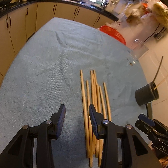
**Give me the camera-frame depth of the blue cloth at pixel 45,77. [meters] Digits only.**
0.181

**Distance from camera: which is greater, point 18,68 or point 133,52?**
point 133,52

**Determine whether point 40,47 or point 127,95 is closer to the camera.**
point 40,47

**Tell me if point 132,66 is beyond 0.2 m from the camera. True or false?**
true

